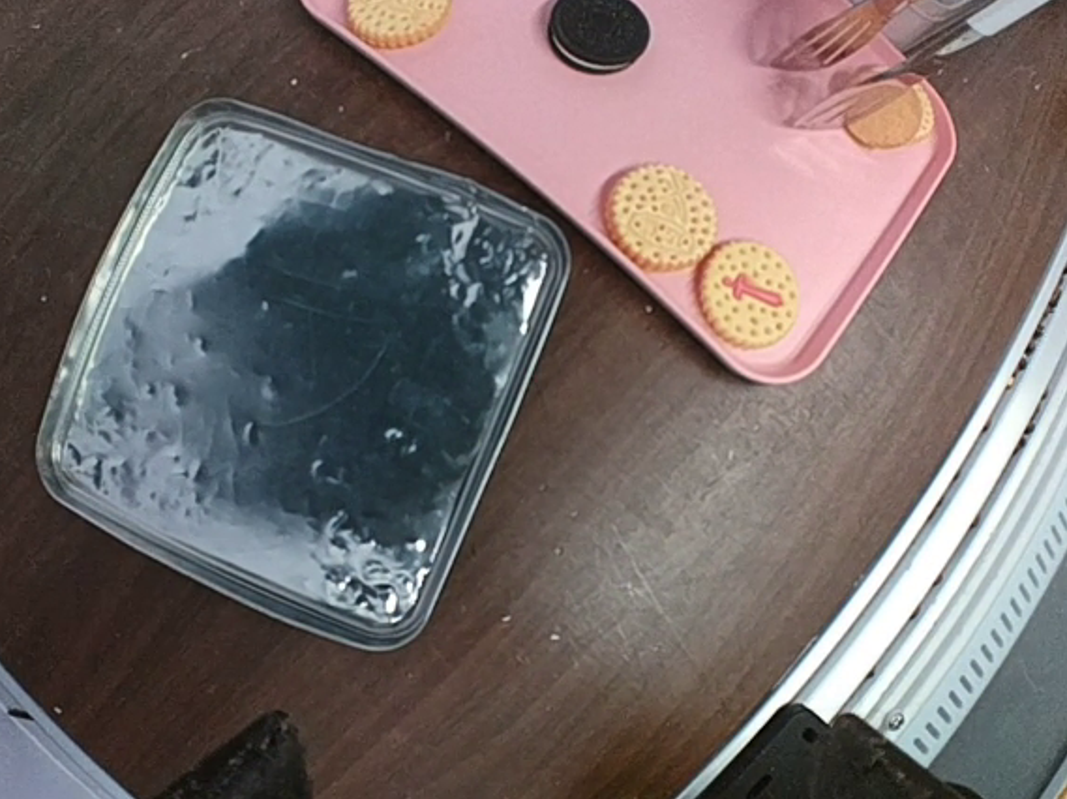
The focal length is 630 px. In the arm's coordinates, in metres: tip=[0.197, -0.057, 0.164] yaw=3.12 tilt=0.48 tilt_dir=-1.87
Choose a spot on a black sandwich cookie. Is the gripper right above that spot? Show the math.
Black sandwich cookie: at (599, 32)
Going straight down, the gripper lands at: (506, 575)
Offset right in the picture ≈ 0.037 m
Offset up in the picture ≈ 0.238 m
Picture right, in the arm's axes = (cos(yaw), sin(yaw)) = (cos(3.12), sin(3.12)) = (-1.000, 0.022)
Picture up, in the arm's axes = (-sin(yaw), cos(yaw)) = (-0.022, -1.000)
Move = offset right × picture right + offset up × picture up = 0.037 × (-1.000, 0.022) + 0.238 × (-0.022, -1.000) = (-0.042, -0.237) m
Goal = tip + move = (0.197, -0.057) + (-0.042, -0.237) = (0.155, -0.294) m
Distance to move = √((-0.042)² + (-0.237)²) = 0.241 m
Lined up (within 0.02 m)? 0.241 ≥ 0.02, so no
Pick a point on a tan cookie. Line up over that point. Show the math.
Tan cookie: at (749, 295)
Going straight down, the gripper lands at: (506, 575)
Offset right in the picture ≈ 0.102 m
Offset up in the picture ≈ 0.117 m
Picture right, in the arm's axes = (cos(yaw), sin(yaw)) = (cos(3.12), sin(3.12)) = (-1.000, 0.022)
Picture up, in the arm's axes = (-sin(yaw), cos(yaw)) = (-0.022, -1.000)
Move = offset right × picture right + offset up × picture up = 0.102 × (-1.000, 0.022) + 0.117 × (-0.022, -1.000) = (-0.105, -0.115) m
Goal = tip + move = (0.197, -0.057) + (-0.105, -0.115) = (0.092, -0.172) m
Distance to move = √((-0.105)² + (-0.115)²) = 0.156 m
Lined up already (within 0.02 m)? 0.156 ≥ 0.02, so no
